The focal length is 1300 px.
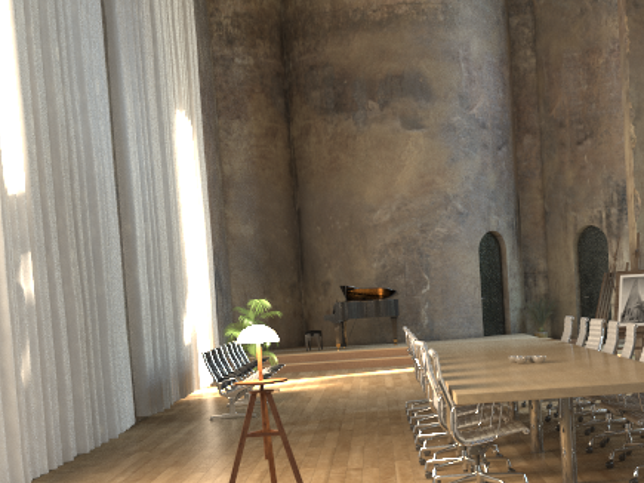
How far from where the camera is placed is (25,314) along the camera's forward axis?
35.9 feet

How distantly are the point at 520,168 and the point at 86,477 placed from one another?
19.8m

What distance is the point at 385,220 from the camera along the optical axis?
27.8 m

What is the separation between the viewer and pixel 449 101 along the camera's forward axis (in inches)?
1102

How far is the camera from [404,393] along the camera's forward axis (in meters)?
18.2

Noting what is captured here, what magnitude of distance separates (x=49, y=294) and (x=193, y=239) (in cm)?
930

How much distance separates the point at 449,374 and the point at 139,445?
4731 mm

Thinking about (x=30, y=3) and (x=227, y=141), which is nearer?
(x=30, y=3)

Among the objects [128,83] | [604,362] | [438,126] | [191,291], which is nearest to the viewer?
[604,362]

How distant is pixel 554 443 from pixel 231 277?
56.8 feet

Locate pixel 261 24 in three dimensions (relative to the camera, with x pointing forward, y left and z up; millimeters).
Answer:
(29066, 1245, 4596)

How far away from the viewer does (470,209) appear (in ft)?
92.0

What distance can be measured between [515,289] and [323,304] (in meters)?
4.30

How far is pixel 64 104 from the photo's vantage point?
1322 centimetres

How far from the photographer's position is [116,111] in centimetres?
1650

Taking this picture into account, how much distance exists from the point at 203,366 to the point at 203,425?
5.77m

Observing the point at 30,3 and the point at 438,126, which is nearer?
the point at 30,3

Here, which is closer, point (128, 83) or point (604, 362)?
point (604, 362)

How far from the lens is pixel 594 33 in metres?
28.2

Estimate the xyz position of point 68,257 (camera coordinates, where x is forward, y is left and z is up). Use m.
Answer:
(12.53, 2.33, -0.17)

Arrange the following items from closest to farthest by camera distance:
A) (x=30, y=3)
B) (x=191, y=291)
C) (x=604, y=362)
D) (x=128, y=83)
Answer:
(x=604, y=362) → (x=30, y=3) → (x=128, y=83) → (x=191, y=291)

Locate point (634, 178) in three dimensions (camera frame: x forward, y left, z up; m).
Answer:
(21.16, -5.11, 1.04)

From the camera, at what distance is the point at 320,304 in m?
28.8
